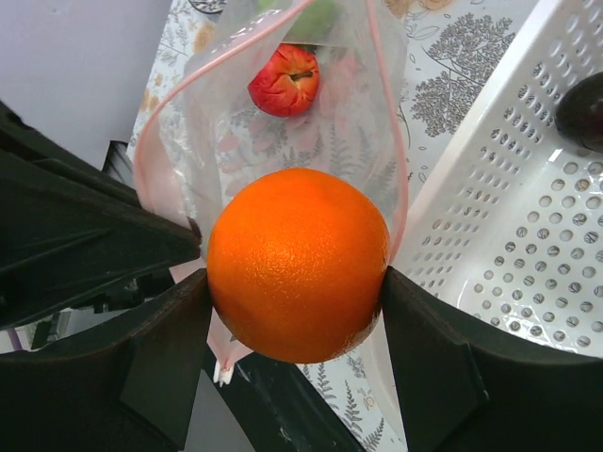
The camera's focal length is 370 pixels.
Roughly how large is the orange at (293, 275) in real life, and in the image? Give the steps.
True size ≈ 6.9 cm
Edge pixels: (279, 359), (312, 170)
Size in pixels = √((312 − 279)² + (359 − 170)²) = 192 px
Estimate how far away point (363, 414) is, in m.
0.322
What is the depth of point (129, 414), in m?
0.077
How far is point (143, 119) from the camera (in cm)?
60.0
